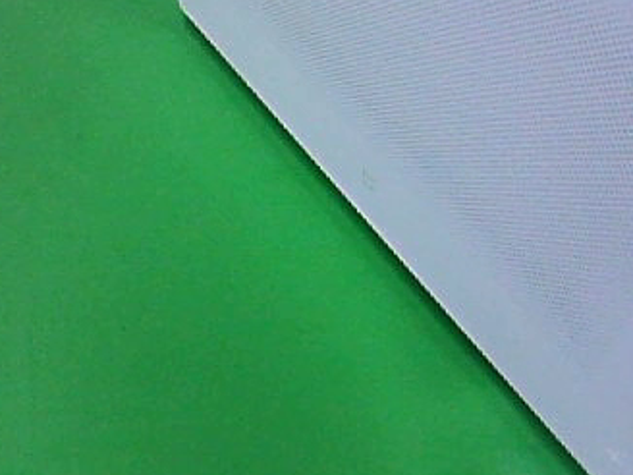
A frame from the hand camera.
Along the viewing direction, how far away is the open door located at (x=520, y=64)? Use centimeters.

Maybe 30.4 cm.

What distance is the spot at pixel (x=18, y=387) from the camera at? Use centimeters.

Estimated at 40.4 cm.

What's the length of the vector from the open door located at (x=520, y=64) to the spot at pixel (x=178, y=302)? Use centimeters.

~19.9 cm

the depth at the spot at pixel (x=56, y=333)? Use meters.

Somewhere near 0.420 m.

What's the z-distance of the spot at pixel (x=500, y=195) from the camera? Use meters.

0.347 m from the camera.

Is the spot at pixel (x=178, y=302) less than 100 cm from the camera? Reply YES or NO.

YES.

